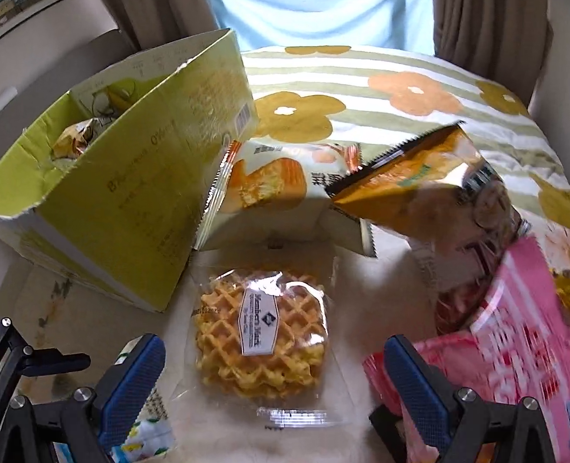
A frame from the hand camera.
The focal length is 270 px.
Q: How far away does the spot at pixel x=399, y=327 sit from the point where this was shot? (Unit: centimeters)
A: 14.1cm
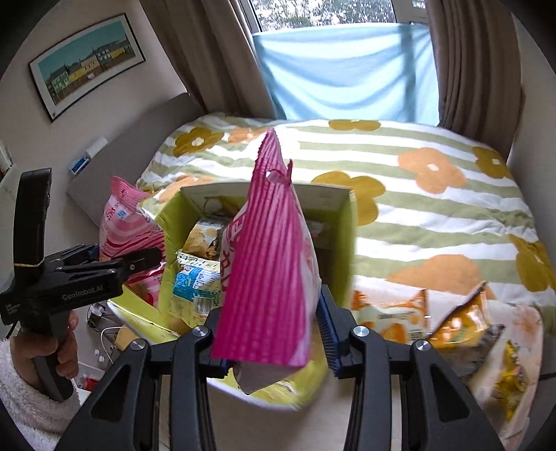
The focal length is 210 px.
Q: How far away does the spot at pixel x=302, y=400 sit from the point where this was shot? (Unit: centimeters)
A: 12.5cm
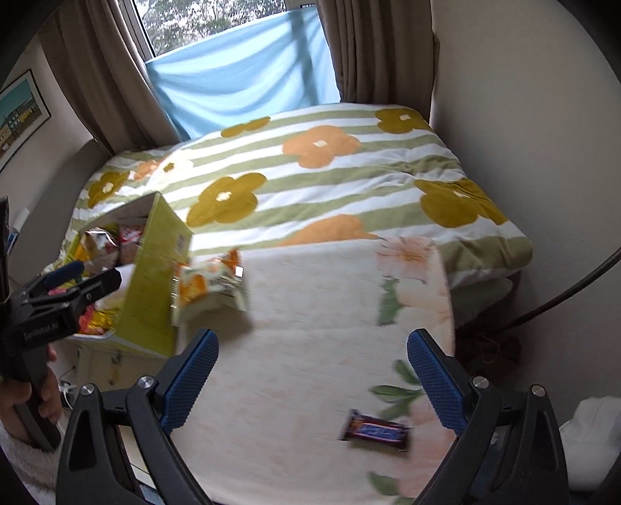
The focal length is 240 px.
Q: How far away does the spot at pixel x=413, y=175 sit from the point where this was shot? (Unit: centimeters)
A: 62.5cm
